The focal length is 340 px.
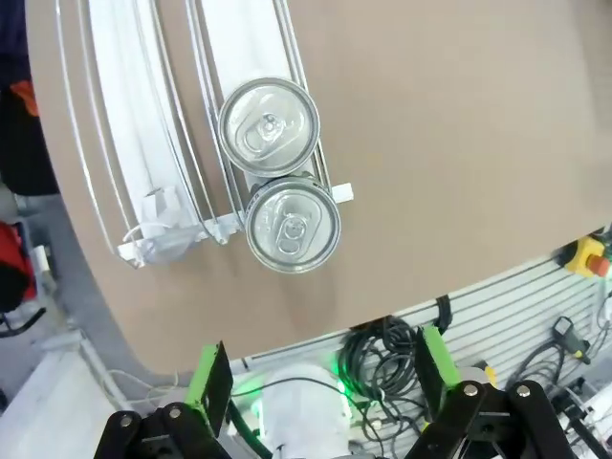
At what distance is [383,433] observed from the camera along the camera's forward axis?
622mm

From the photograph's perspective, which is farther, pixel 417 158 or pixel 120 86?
pixel 417 158

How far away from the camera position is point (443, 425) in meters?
0.09

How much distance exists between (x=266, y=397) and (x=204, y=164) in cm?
39.7

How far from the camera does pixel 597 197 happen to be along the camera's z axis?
389 millimetres

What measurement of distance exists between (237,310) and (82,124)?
0.26m

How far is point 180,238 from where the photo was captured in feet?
1.06

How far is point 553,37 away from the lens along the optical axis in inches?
12.05

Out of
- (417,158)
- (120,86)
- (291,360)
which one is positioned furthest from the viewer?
(291,360)

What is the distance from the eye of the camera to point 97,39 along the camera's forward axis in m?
0.25

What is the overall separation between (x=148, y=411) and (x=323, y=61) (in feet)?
5.87

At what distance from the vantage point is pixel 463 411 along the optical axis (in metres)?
0.09

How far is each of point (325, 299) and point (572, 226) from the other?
0.37 metres

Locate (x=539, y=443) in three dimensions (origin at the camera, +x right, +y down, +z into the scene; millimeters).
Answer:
(63, 54, 71)

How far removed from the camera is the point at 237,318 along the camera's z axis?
375mm

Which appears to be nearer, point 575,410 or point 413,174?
point 413,174

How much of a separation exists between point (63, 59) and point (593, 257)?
2.851 feet

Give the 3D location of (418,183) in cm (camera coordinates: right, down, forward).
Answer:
(11.2, -6.9, 35.0)

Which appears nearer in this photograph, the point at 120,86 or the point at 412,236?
the point at 120,86

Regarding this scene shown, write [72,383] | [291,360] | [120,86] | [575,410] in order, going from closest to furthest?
[120,86] → [291,360] → [575,410] → [72,383]

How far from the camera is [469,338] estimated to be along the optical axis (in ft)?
2.00

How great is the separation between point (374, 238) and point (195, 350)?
244mm

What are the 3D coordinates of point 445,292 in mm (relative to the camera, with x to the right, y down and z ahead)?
(161, 54, 399)
